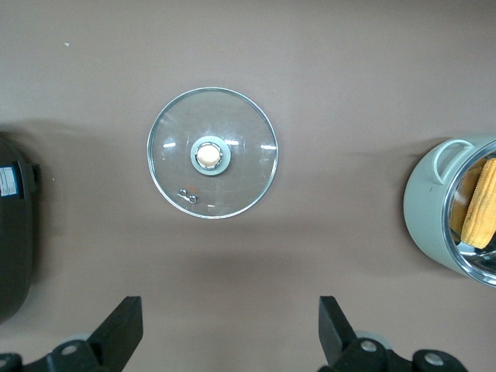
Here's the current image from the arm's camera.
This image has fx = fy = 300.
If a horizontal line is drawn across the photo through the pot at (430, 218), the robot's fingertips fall below it.
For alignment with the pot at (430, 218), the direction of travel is right.
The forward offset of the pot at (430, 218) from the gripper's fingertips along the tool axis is 312 mm.
